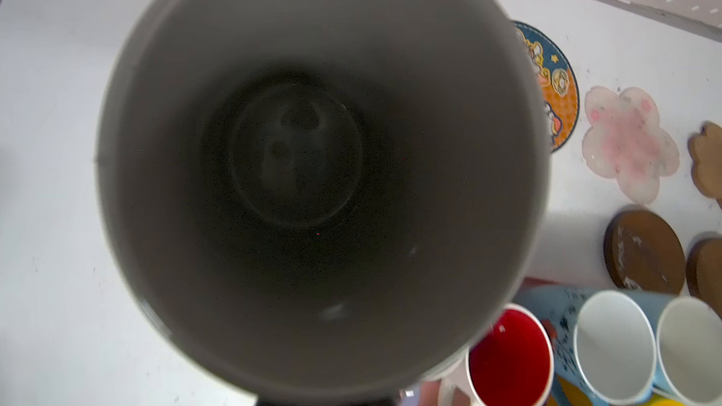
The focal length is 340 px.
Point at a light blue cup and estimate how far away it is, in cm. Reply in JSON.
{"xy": [597, 325], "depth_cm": 31.2}
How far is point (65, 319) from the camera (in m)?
0.30
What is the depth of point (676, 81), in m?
0.50
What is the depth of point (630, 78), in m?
0.48
